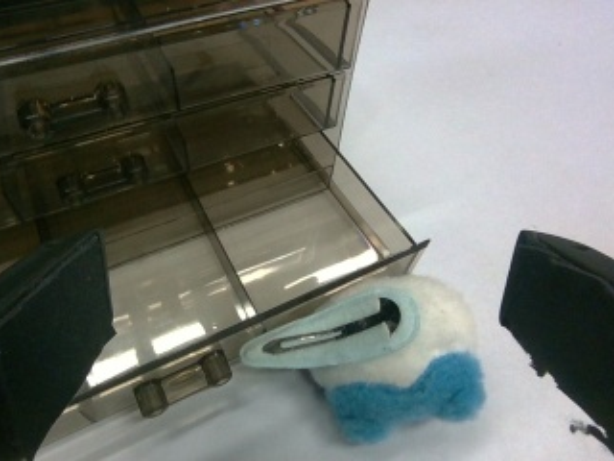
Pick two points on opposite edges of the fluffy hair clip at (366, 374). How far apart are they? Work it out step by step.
True size ≈ 5.3 cm
Opposite edges: (345, 290), (382, 436)
Size in the image = √((382 - 345)² + (436 - 290)²) = 151 px
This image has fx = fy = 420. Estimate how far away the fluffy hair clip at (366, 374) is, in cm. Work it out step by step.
Distance = focal length · true size / size in the image = 420 · 5.3 / 151 = 14.7 cm
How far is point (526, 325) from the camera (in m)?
0.081
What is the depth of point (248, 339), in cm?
16.1
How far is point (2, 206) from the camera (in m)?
0.159
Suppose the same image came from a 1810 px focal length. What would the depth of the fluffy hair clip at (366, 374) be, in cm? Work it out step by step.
Distance = focal length · true size / size in the image = 1810 · 5.3 / 151 = 63.5 cm
